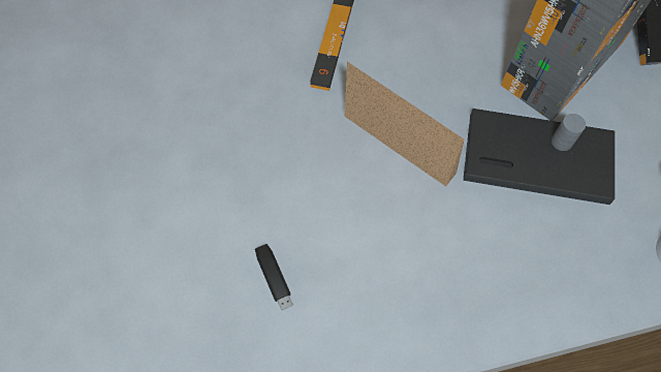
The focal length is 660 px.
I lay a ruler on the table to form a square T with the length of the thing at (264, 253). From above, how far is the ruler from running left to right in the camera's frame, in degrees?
25°.
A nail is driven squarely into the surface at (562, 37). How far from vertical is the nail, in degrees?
90°.
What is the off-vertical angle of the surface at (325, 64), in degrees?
90°.
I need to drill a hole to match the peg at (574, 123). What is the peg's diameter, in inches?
0.6 in.
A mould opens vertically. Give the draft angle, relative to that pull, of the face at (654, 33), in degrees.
64°.
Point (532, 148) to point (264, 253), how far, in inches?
7.8 in.
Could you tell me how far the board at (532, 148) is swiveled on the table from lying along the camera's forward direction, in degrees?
80°.
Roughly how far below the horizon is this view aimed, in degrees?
65°.
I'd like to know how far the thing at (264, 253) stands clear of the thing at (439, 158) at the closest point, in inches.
4.3 in.
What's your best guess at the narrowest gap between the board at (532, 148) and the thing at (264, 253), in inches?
5.5 in.
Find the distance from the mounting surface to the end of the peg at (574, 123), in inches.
1.0 in.
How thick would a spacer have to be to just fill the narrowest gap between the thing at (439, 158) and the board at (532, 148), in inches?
0.2 in.
